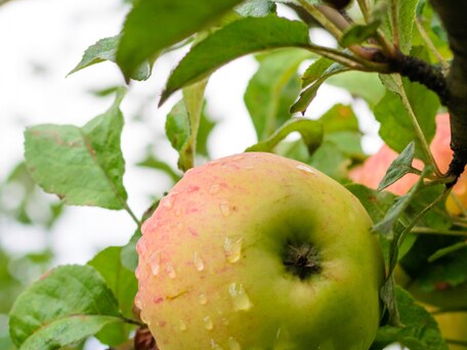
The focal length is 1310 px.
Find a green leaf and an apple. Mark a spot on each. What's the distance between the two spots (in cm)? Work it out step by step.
Green leaf: pixel (235, 47), depth: about 37.8 cm
Apple: pixel (259, 279), depth: about 39.2 cm
Offset across the image: about 6.7 cm
Depth offset = 39.2 - 37.8 = 1.4 cm
Total distance = sqrt(offset across the image^2 + depth offset^2) = sqrt(6.7^2 + 1.4^2) = 6.8 cm
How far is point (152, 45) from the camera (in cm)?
33.3
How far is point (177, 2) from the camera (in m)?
0.328
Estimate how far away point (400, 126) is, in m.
0.476
